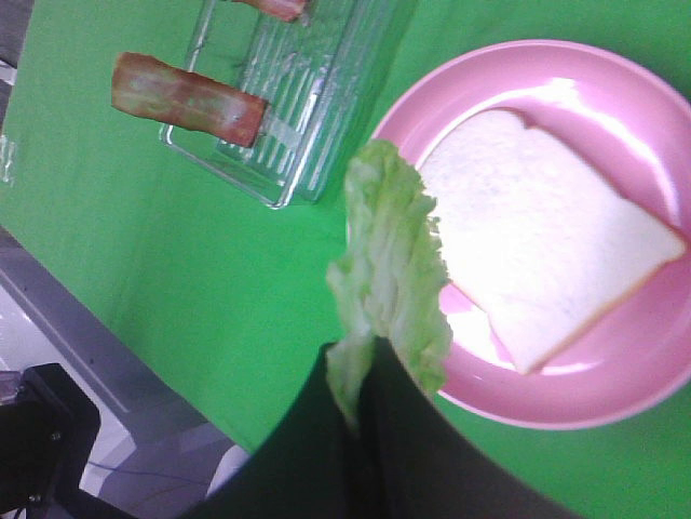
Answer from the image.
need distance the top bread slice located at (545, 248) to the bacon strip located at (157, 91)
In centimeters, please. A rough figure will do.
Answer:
Approximately 29 cm.
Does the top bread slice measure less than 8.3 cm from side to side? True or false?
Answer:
false
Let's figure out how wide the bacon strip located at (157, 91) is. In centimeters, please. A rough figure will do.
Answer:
4 cm or so.
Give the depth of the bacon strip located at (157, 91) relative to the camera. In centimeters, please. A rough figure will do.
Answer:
It's 39 cm away.
